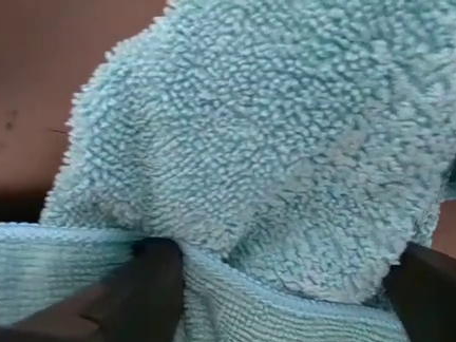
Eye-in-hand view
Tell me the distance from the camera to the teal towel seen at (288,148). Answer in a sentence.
From the look of it, the teal towel seen at (288,148) is 0.08 m from the camera.
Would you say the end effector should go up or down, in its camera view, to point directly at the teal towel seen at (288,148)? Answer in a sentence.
The gripper, to aim squarely at the teal towel seen at (288,148), must move in the image up.
